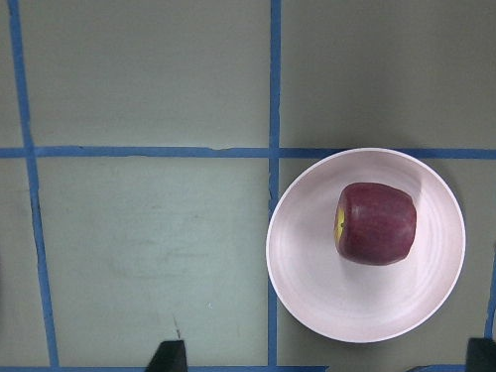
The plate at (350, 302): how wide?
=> 19.7 centimeters
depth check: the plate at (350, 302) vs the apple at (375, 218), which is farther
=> The plate
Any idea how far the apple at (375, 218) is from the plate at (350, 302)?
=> 13.1 centimeters
